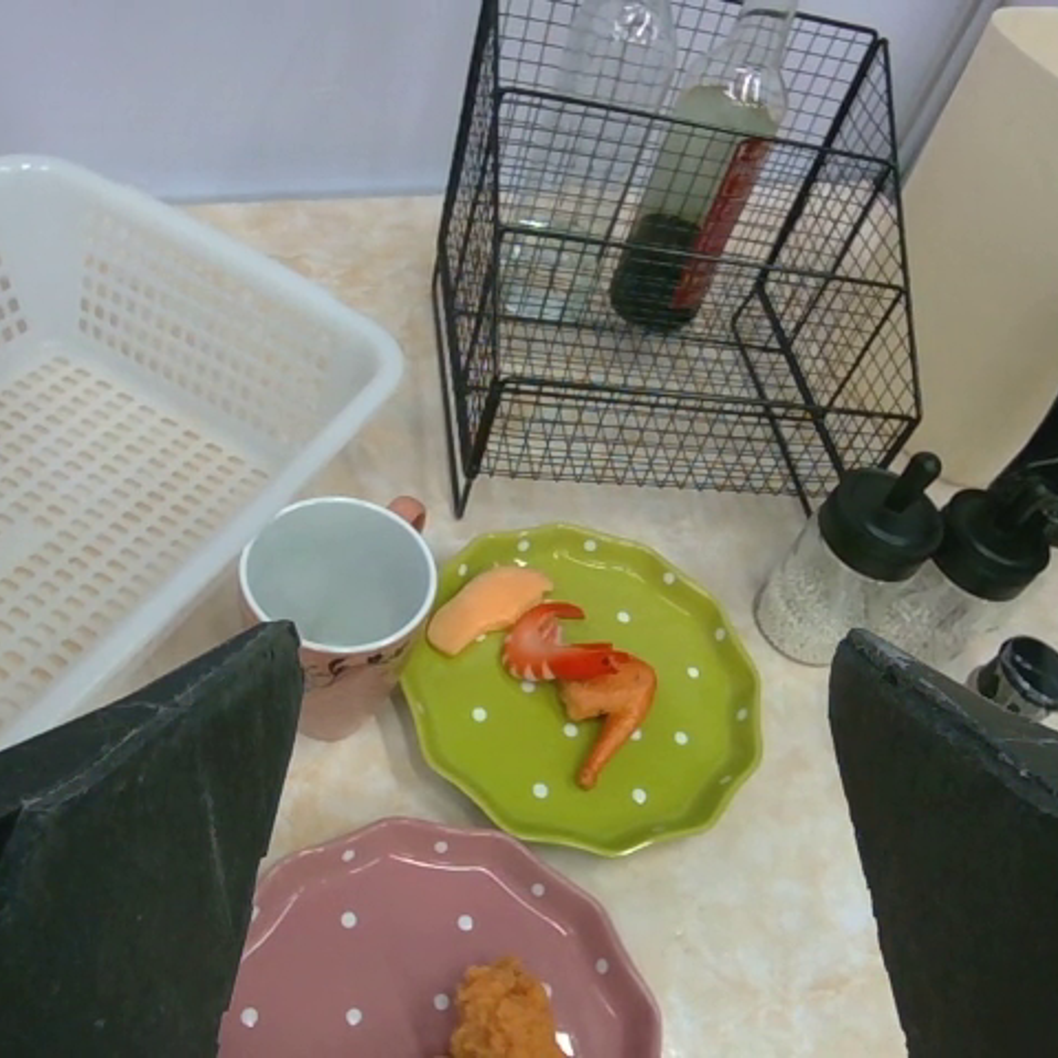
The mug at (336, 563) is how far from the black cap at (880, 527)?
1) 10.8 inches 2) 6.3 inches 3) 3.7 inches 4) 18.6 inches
1)
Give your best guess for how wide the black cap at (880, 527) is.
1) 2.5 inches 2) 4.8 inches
1)
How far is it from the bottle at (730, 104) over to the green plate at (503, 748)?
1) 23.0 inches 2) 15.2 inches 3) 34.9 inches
2)
